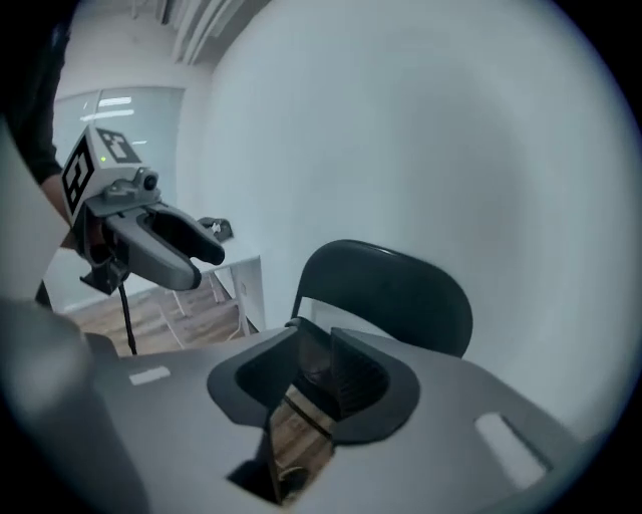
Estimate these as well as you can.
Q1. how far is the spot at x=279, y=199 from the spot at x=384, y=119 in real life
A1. 422 millimetres

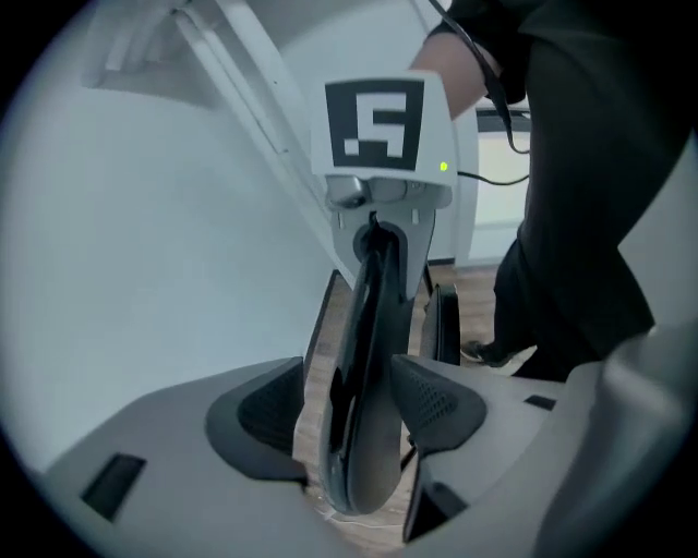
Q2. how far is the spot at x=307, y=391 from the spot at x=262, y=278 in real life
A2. 881 millimetres

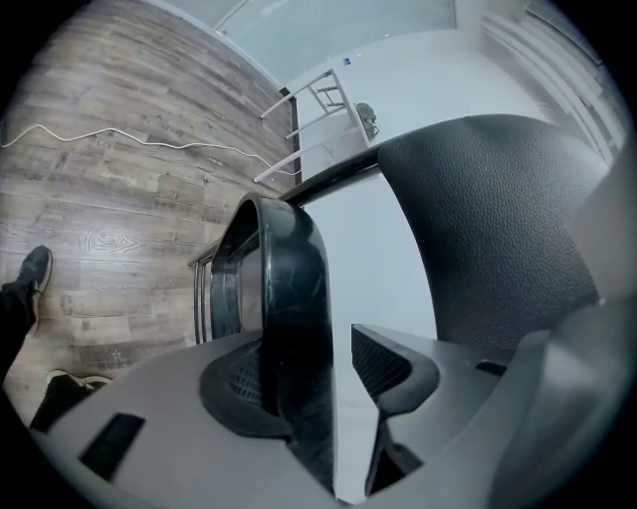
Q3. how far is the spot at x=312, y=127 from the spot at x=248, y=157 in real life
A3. 950 millimetres

